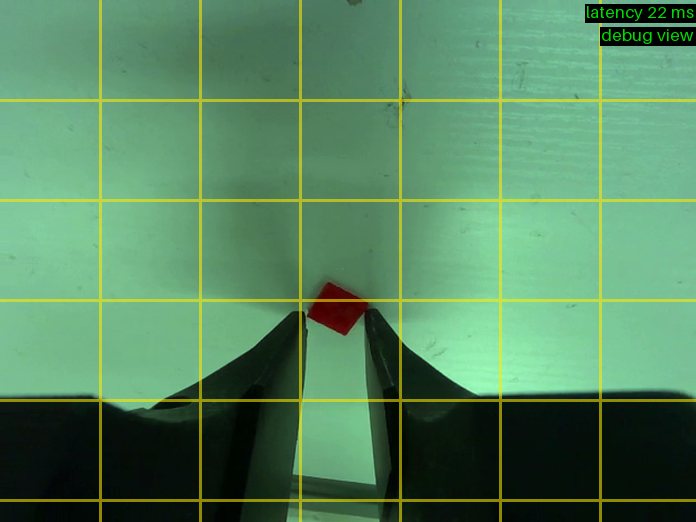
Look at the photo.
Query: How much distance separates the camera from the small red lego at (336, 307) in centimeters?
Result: 14.9 centimeters
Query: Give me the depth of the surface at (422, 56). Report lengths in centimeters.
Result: 10.3 centimeters
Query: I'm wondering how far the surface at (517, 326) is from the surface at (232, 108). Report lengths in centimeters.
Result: 11.2 centimeters
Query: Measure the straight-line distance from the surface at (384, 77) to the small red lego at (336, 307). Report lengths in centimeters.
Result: 7.6 centimeters
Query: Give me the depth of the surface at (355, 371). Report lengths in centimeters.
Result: 16.7 centimeters
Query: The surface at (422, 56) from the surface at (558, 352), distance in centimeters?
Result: 10.7 centimeters
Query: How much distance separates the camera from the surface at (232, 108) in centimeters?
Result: 11.6 centimeters
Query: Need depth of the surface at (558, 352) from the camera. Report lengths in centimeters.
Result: 14.8 centimeters
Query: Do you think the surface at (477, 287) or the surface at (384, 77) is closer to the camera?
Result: The surface at (384, 77)
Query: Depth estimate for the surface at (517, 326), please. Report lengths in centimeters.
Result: 14.4 centimeters
